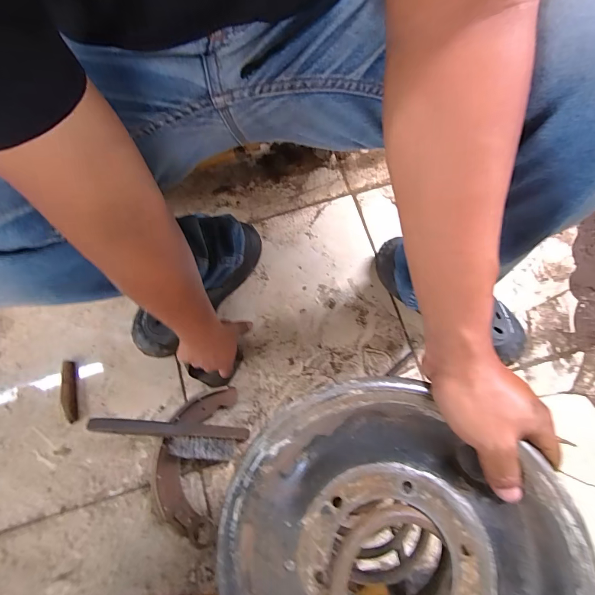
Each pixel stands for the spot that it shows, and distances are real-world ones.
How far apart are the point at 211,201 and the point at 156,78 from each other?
0.39 meters

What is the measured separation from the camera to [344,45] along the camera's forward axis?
0.886 feet

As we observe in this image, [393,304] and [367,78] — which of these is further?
[393,304]

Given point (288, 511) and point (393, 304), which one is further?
point (393, 304)

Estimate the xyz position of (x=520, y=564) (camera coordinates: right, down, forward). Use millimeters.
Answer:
(168, 201, 253)

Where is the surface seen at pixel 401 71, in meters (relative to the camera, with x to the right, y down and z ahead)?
(0.067, -0.145, 0.216)

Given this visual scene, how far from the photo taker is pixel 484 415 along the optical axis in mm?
227

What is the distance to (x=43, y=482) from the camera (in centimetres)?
55.1

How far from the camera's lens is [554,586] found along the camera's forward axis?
23.7cm

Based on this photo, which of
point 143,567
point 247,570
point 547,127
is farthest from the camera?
point 143,567

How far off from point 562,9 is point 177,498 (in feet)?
2.18

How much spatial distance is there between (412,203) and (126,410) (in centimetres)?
56.6

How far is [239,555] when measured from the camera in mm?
272

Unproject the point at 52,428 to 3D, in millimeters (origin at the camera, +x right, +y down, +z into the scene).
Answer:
(-415, 222, 569)

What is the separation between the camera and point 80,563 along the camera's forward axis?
0.52m

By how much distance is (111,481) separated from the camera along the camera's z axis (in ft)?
1.80

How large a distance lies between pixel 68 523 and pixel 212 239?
504 millimetres

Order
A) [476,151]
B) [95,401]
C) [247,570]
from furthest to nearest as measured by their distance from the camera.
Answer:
1. [95,401]
2. [247,570]
3. [476,151]

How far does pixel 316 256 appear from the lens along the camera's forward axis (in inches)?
25.22

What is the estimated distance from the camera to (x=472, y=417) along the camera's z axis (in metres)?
0.23

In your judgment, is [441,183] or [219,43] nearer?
[441,183]

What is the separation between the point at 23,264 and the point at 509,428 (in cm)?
40.4

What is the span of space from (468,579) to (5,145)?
0.41m
